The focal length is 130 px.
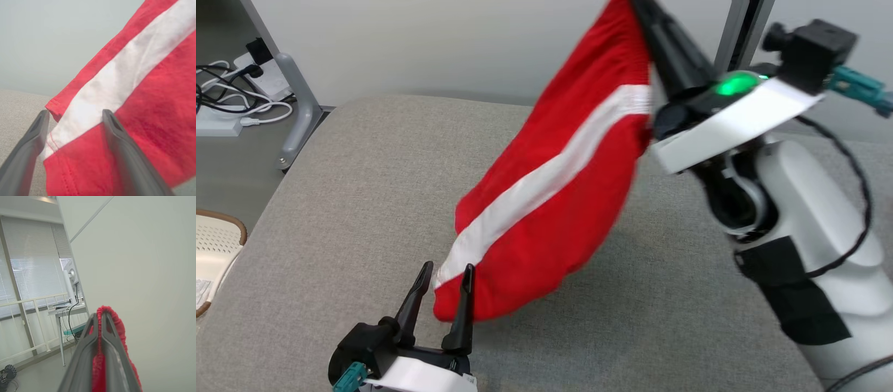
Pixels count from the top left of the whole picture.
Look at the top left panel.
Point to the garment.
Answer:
(176,95)

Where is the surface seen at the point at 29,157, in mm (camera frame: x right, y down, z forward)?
(-35, 31, 65)

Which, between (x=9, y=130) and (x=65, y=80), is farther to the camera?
(x=65, y=80)

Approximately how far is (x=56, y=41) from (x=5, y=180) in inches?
25.83

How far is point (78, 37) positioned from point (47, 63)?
193mm

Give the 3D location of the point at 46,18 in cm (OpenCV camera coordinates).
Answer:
(-22.6, -35.2, 55.9)

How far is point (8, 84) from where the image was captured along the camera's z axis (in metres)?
0.64

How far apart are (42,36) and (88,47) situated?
0.728ft

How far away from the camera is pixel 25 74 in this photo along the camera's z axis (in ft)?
2.10

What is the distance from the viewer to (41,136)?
0.08 m

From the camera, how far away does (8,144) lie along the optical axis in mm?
222

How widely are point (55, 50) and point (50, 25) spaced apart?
0.355 feet

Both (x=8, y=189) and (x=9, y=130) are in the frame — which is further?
(x=9, y=130)

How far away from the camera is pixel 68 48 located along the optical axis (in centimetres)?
63.9

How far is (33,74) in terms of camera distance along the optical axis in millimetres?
652

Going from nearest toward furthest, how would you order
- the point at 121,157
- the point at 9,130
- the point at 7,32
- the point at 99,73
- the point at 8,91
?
the point at 121,157, the point at 99,73, the point at 9,130, the point at 8,91, the point at 7,32

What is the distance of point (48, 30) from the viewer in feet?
1.91

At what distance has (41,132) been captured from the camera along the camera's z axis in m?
0.08
